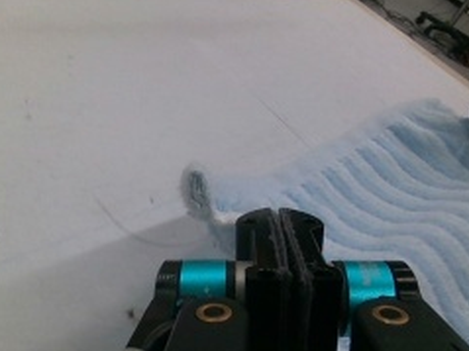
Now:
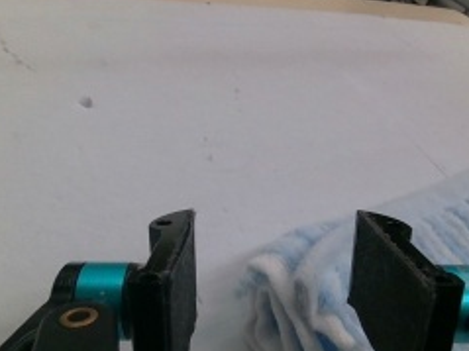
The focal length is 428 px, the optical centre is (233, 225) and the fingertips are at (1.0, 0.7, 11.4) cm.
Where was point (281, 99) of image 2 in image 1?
[119, 63]
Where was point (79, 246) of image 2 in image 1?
out of view
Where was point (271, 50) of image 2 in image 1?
[115, 20]
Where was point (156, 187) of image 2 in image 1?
out of view
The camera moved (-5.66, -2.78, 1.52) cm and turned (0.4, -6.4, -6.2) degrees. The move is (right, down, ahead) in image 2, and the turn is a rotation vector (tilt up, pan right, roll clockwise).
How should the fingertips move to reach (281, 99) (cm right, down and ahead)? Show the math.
In image 1: (119, 63)
Lens distortion: small
Without the rotation = (119, 63) rotated by (-0.4, 6.4, 6.2) degrees = (186, 61)
Disparity in x = 186 - 281 = -95 px
Pixels from centre = 186 - 233 = -47 px
Depth = (focal length * move right - pixels from centre * move ahead) / disparity = (428 * (-5.66) - (-47) * 1.52) / (-95) = (-2422.48 - (-71.44)) / (-95) = -2351.04 / (-95) = 24.7 cm
Right of the camera = (x - centre x) * depth / focal length = (281 - 233) * 24.7 / 428 = 2.8 cm
Down from the camera = (y - centre y) * depth / focal length = (99 - 225) * 24.7 / 428 = -7.3 cm
From the fingertips = (right, down, depth) - fingertips = (2.8, -7.3, 24.7) - (1.0, 0.7, 11.4) = (1.8, -8.0, 13.3) cm
Would closing now pinch that exact spot? no
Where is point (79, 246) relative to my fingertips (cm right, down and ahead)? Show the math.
In image 1: out of view, so can't triangulate
Estimated depth ≈ 14.4 cm
Right of the camera = (x - centre x) * depth / focal length = (79 - 233) * 14.4 / 428 = -5.2 cm
Down from the camera = (y - centre y) * depth / focal length = (246 - 225) * 14.4 / 428 = 0.7 cm
From the fingertips = (right, down, depth) - fingertips = (-5.2, 0.7, 14.4) - (1.0, 0.7, 11.4) = (-6.2, 0.0, 3.0) cm
Would closing now pinch that exact spot? no
